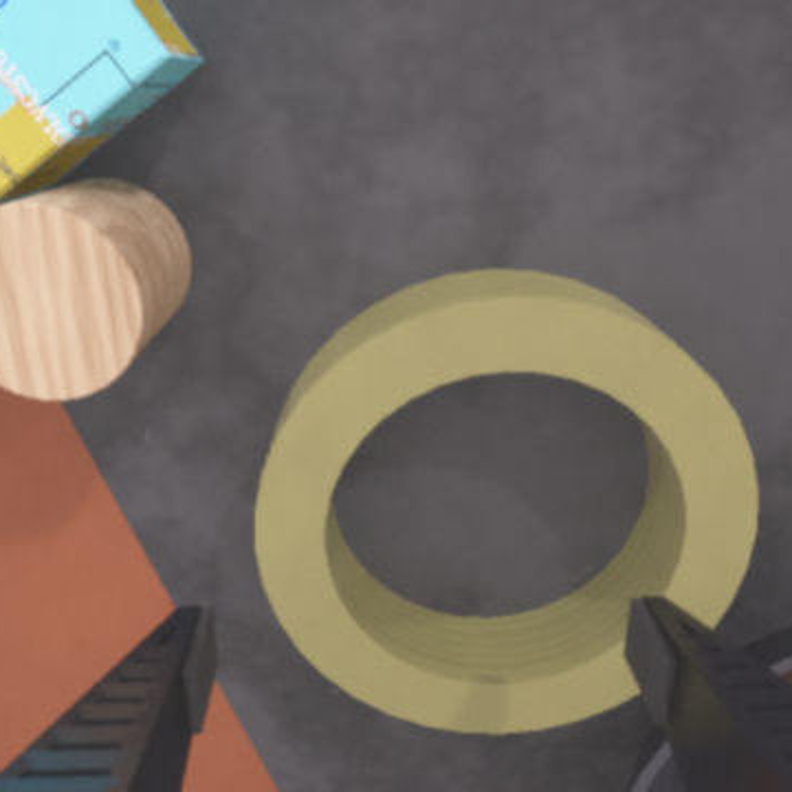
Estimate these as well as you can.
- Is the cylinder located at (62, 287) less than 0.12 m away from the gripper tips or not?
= Yes.
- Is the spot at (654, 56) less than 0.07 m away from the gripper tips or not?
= No.
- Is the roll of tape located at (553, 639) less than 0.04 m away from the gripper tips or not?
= No.
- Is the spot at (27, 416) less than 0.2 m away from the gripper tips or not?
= Yes.
